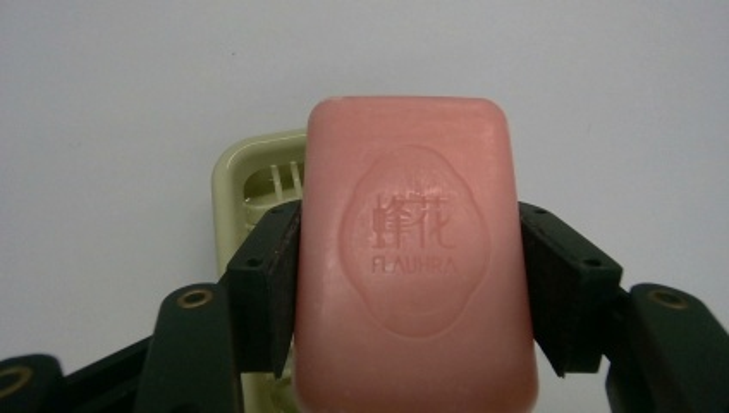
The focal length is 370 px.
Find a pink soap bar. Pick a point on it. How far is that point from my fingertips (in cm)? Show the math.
Where the fingertips would meet: pixel (396, 231), depth ≈ 11.4 cm
Pink soap bar: pixel (413, 339), depth ≈ 7.0 cm
Forward = object depth − fingertip depth = 7.0 − 11.4 = -4.4 cm
Right of the fingertips ≈ 0.0 cm
Down from the fingertips ≈ 1.8 cm
Total distance = √(forward² + right² + down²) = √((-4.4)² + 0.0² + 1.8²) = 4.8 cm
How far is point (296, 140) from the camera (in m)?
0.162
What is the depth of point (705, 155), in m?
0.209
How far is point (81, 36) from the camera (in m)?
0.219
